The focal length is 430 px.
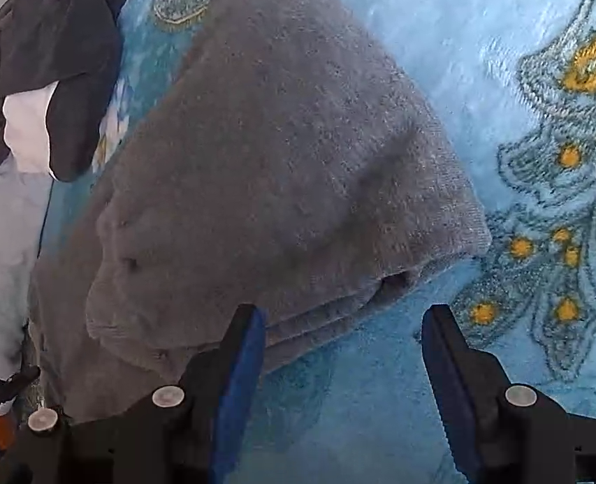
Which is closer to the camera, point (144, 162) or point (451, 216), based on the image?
point (451, 216)

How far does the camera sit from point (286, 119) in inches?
5.58

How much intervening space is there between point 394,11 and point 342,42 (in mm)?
40

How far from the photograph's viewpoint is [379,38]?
157 millimetres

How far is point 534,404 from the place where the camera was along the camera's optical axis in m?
0.070

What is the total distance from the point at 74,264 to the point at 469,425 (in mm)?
385

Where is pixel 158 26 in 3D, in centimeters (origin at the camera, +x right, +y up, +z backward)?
(-11.6, 16.9, -30.1)

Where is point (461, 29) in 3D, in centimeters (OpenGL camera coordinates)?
(5.8, 7.6, -13.3)

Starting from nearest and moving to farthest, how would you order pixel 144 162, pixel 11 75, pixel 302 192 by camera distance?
pixel 302 192 → pixel 144 162 → pixel 11 75

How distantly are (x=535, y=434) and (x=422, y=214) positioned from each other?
71 mm

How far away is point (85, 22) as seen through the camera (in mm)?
324

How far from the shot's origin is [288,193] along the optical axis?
5.73 inches

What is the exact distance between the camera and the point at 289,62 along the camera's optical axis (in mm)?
138

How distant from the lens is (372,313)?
152mm

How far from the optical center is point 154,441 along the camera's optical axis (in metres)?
0.070

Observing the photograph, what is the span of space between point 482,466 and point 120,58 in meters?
0.399

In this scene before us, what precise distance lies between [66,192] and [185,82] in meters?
0.361

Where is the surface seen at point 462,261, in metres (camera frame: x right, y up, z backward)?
(0.055, -0.007, -0.136)

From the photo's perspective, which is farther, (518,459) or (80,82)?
(80,82)

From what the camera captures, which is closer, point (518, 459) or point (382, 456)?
point (518, 459)

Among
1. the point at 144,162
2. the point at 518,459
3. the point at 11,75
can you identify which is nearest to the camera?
the point at 518,459

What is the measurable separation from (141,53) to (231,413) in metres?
0.326

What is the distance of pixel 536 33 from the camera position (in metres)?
0.115
